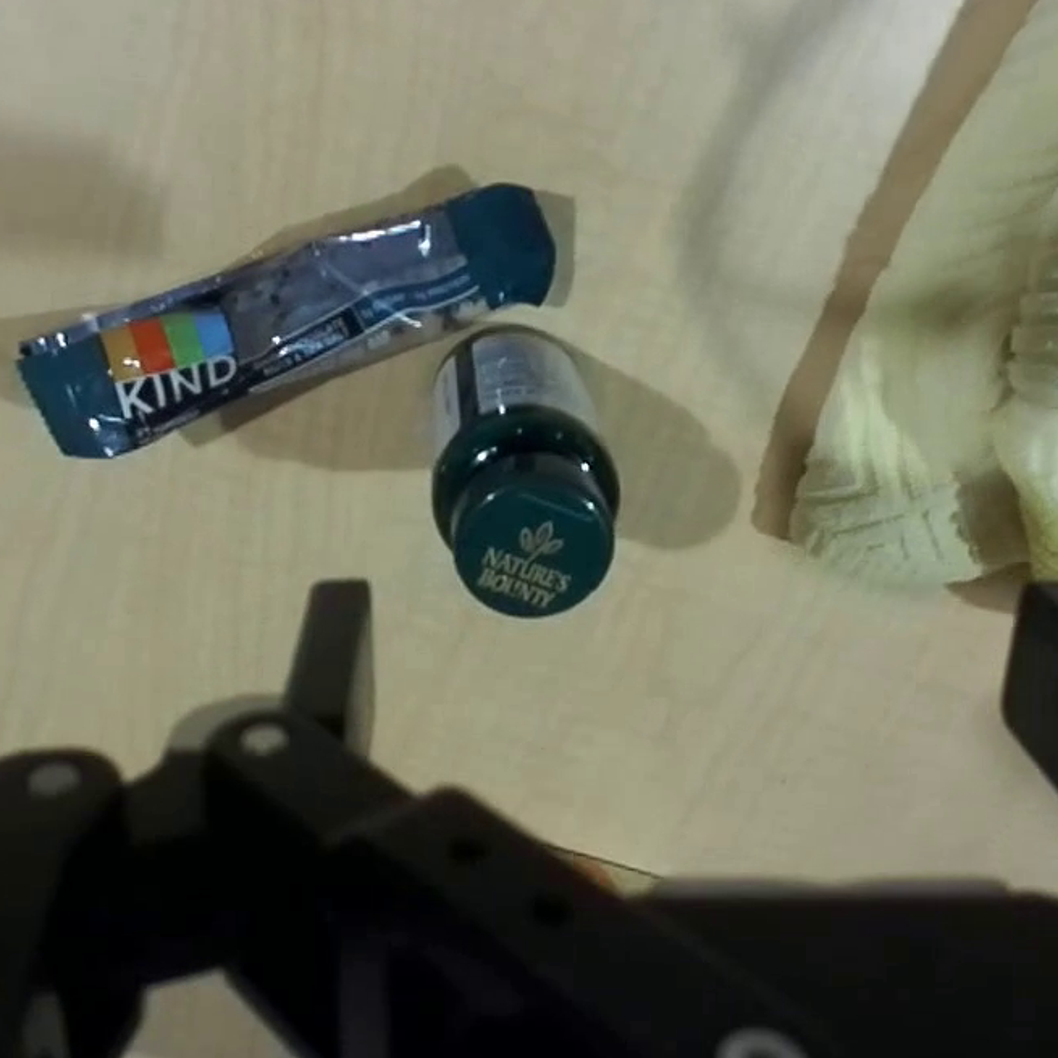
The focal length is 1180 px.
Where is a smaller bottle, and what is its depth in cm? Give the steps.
Pixel: (535, 478)
Opposite edges: (432, 473), (616, 473)
Size in pixels = 616 - 432 = 184 px
Real size ≈ 4.7 cm
Depth = focal length × real size / size in pixels = 1180 × 4.7 / 184 = 30.1 cm
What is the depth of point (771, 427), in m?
0.39
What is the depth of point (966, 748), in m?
0.46
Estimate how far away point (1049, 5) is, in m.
0.32
